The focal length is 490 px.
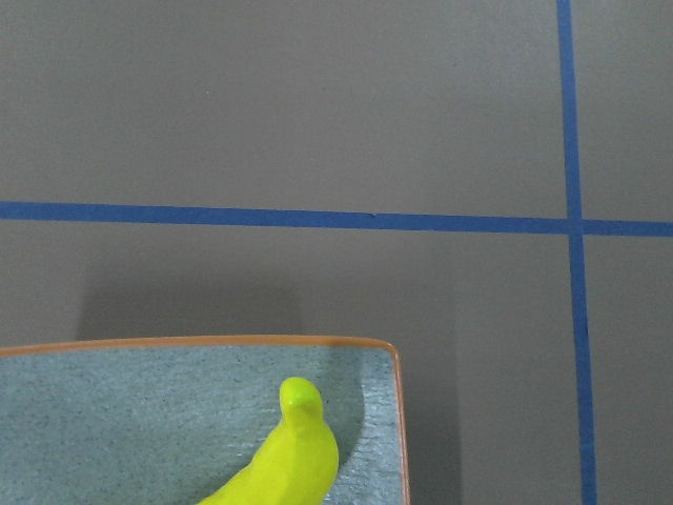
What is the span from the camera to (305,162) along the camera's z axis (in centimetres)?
30.1

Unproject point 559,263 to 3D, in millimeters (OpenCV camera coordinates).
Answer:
(145, 6, 316)

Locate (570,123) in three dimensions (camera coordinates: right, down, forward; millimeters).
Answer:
(157, -88, 327)

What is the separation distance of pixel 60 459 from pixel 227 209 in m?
0.15

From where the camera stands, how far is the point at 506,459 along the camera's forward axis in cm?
29.8

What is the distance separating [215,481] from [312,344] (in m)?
0.08

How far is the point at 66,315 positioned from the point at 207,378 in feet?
0.35

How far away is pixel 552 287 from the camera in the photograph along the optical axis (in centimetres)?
31.4

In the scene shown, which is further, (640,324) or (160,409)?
(640,324)

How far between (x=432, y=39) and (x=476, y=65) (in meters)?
0.03

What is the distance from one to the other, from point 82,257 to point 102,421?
10.3 centimetres

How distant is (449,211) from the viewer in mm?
310

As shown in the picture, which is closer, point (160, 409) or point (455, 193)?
point (160, 409)

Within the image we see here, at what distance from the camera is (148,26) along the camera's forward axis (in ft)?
0.97

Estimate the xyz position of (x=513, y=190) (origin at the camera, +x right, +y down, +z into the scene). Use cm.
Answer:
(11.5, -4.1, 31.7)

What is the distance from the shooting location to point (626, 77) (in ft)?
1.11

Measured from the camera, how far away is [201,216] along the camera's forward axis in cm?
28.9

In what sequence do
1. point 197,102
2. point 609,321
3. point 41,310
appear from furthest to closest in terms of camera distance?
1. point 609,321
2. point 197,102
3. point 41,310

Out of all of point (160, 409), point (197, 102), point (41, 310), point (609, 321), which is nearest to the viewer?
point (160, 409)

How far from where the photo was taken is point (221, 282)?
0.29m

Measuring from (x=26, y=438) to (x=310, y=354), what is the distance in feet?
0.42

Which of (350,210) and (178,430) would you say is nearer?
(178,430)

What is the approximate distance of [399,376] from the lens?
0.745 feet
